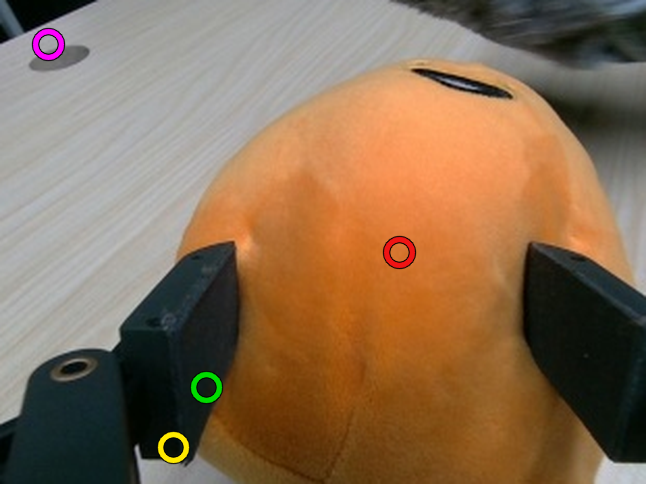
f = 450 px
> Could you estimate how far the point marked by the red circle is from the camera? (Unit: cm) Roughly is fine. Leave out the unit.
9
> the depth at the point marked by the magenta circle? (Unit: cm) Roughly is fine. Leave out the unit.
42
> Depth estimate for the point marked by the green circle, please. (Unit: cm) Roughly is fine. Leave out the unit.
8
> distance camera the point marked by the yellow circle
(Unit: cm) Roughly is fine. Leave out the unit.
7
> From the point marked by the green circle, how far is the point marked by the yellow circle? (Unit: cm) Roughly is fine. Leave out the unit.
1
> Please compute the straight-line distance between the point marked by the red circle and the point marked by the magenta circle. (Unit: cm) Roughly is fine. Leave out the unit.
47
